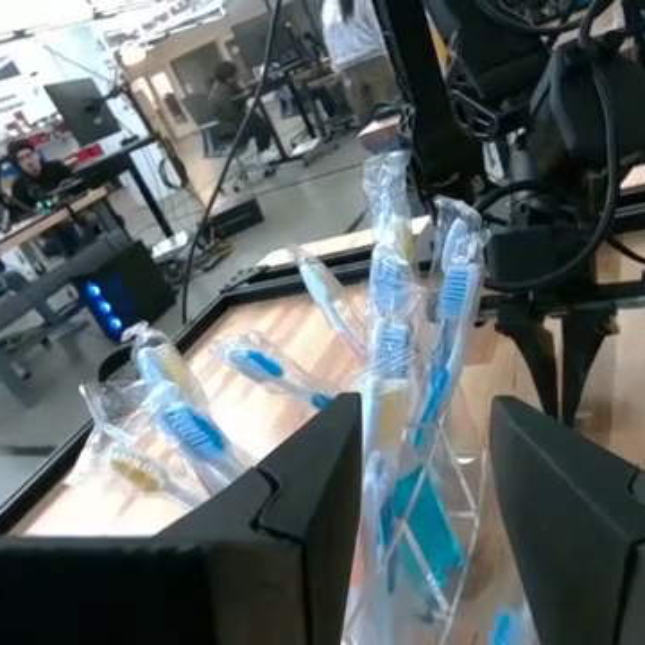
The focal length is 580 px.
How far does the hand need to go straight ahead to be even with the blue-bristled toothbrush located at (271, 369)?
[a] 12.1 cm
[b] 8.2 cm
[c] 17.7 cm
c
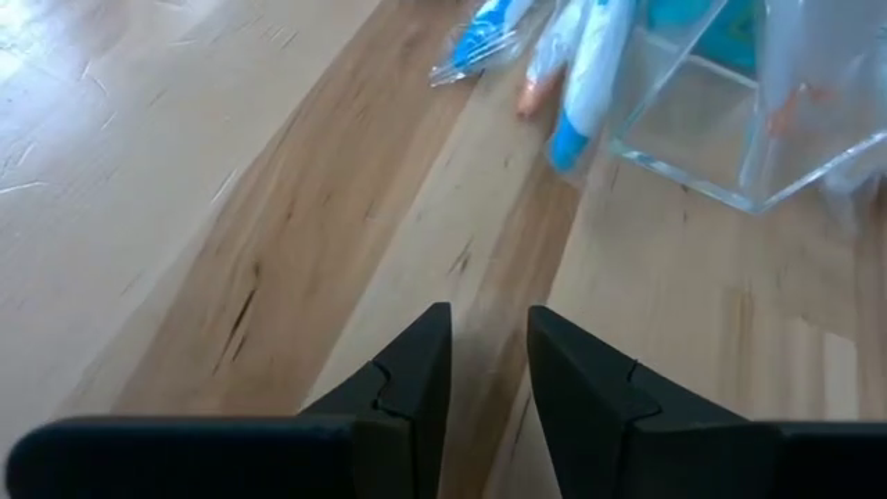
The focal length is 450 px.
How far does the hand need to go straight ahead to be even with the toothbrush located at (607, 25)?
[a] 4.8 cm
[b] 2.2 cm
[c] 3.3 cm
a
